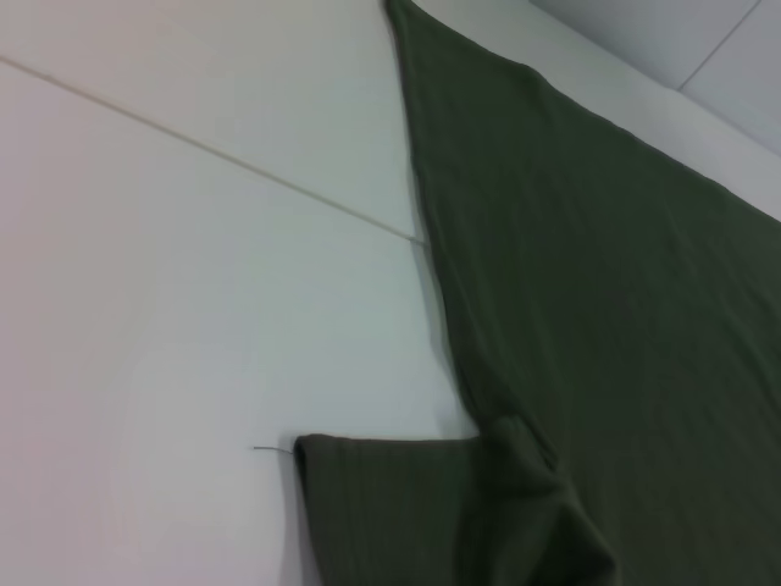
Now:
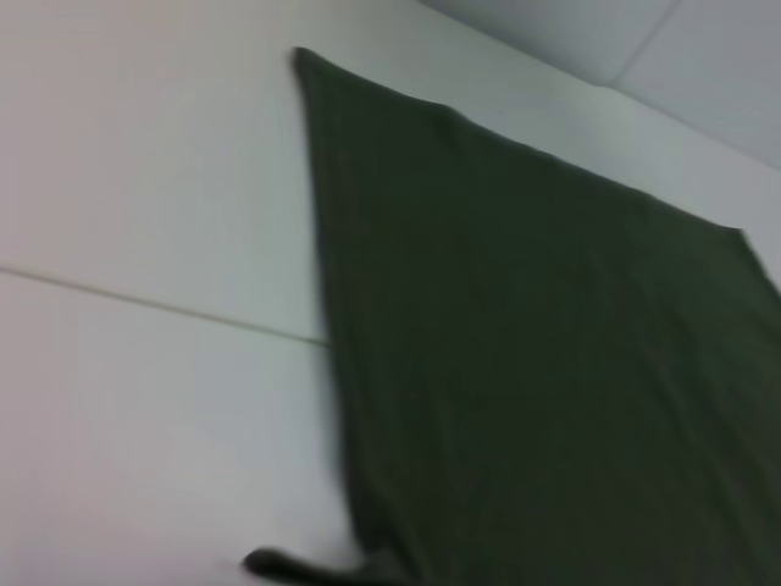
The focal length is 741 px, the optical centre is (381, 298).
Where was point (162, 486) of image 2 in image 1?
[274, 330]
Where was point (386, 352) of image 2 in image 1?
[484, 262]
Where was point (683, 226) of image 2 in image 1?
[758, 220]
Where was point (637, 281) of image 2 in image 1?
[719, 256]
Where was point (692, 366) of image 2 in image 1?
[777, 342]
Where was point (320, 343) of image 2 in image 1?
[419, 243]
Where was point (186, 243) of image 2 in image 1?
[290, 129]
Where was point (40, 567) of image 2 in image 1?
[156, 374]
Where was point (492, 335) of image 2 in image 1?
[584, 271]
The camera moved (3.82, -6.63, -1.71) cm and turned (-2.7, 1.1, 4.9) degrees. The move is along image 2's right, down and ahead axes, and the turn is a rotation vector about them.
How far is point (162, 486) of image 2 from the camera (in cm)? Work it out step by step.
Match in image 1: (274, 330)
Lens distortion: small
With the camera's turn undone = (274, 330) rotated by (2.7, -1.1, -4.9) degrees = (261, 305)
Disparity in y = 305 - 486 = -181 px
Pixels from centre = 305 - 298 = 7 px
Depth = (focal length · move down - pixels from centre · move ahead) / disparity = (741 · (-6.63) - 7 · (-1.71)) / (-181) = (-4912.83 - (-11.97)) / (-181) = -4900.86 / (-181) = 27.1 cm
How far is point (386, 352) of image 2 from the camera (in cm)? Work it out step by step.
Match in image 1: (484, 262)
Lens distortion: small
With the camera's turn undone = (484, 262) rotated by (2.7, -1.1, -4.9) degrees = (465, 219)
Disparity in y = 219 - 352 = -133 px
Pixels from centre = 219 - 298 = -79 px
Depth = (focal length · move down - pixels from centre · move ahead) / disparity = (741 · (-6.63) - (-79) · (-1.71)) / (-133) = (-4912.83 - 135.09) / (-133) = -5047.92 / (-133) = 38.0 cm
